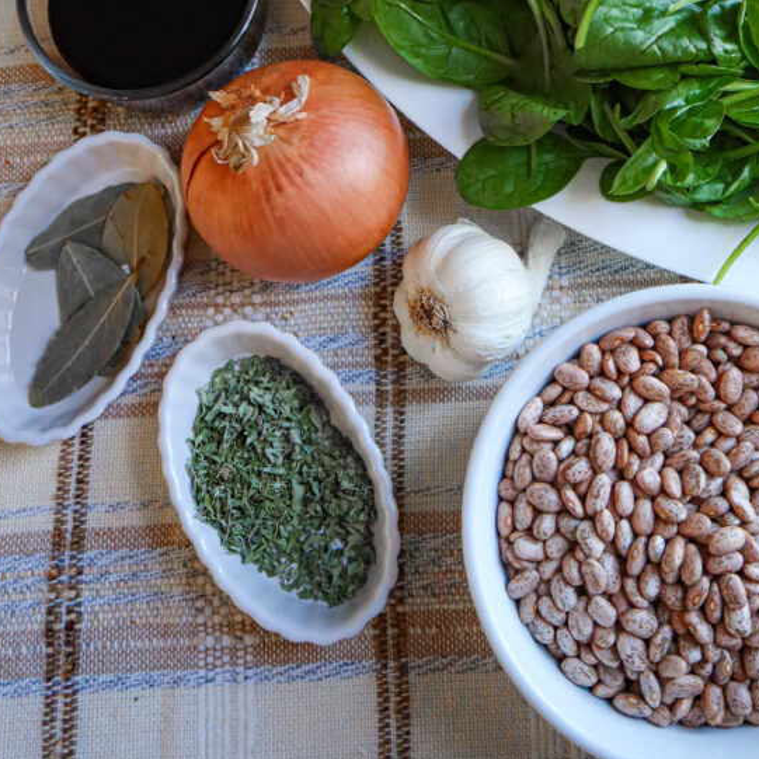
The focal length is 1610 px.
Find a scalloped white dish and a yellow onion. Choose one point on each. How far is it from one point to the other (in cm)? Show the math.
Scalloped white dish: at (204, 532), depth ~ 57.1 cm
Yellow onion: at (293, 170), depth ~ 56.5 cm
Gap across the image ~ 13.3 cm
Depth gap = 57.1 - 56.5 = 0.6 cm
Straight-line distance = sqrt(gap across the image**2 + depth gap**2) = sqrt(13.3**2 + 0.6**2) = 13.3 cm
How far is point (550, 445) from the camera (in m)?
0.548
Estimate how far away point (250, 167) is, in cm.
56.5
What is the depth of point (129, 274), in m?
0.605
